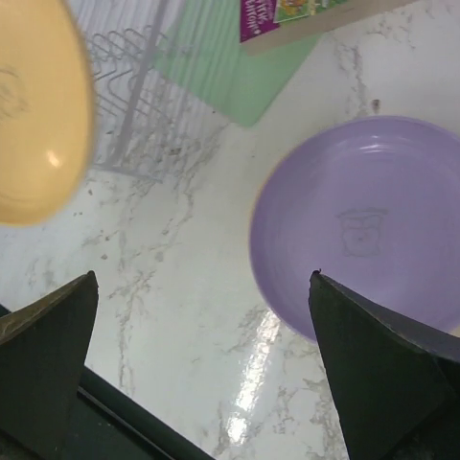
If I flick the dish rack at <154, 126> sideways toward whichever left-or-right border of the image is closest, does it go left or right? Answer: Left.
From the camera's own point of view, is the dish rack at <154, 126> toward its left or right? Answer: Left.
